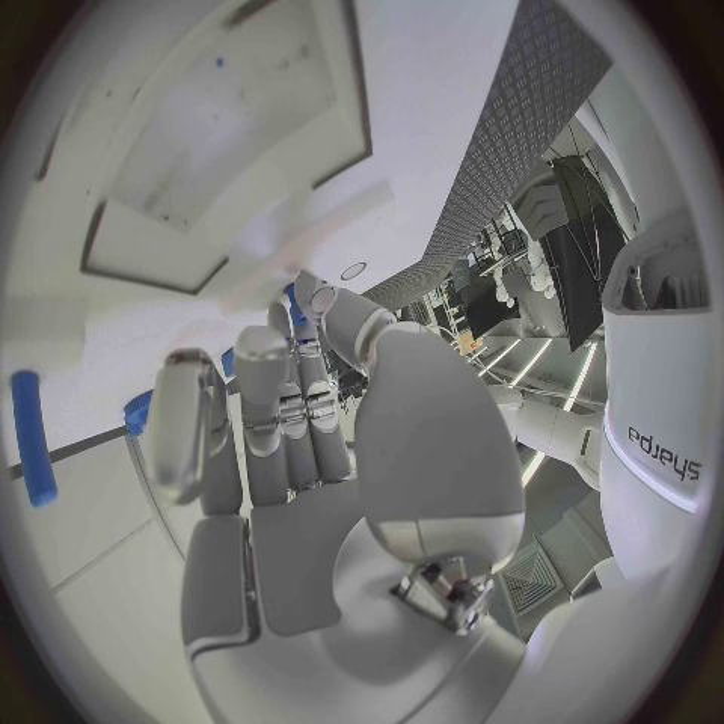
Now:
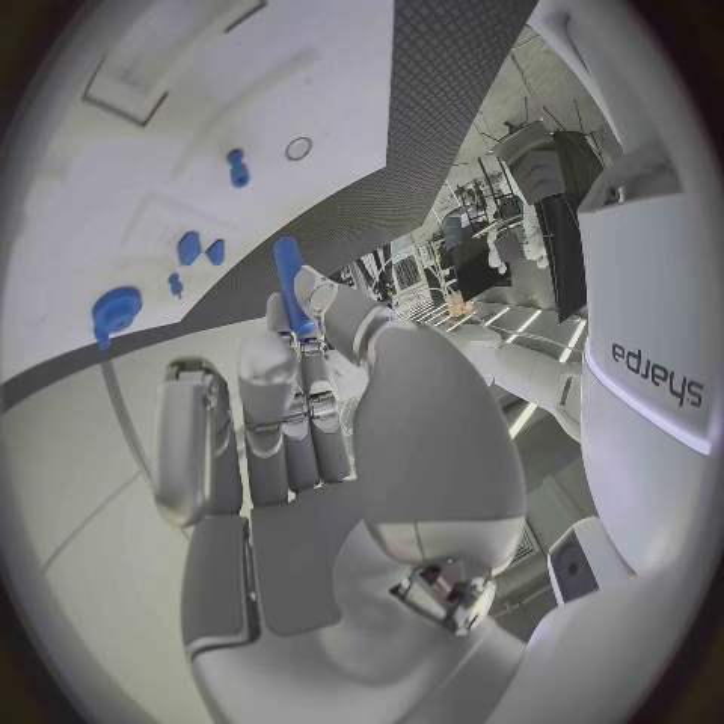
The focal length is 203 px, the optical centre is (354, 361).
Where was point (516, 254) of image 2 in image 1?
[523, 287]
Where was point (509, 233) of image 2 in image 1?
[514, 267]
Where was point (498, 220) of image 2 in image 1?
[504, 257]
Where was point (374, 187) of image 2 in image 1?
[407, 273]
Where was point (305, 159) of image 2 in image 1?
[356, 272]
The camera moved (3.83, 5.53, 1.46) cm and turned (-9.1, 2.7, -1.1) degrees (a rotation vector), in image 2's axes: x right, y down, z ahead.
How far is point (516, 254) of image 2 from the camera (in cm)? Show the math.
Match in image 1: (523, 287)
Lens distortion: too large to triangulate
Estimated depth ~ 187.5 cm
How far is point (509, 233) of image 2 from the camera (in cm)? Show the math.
Match in image 1: (514, 267)
Lens distortion: too large to triangulate
Estimated depth ~ 183.7 cm
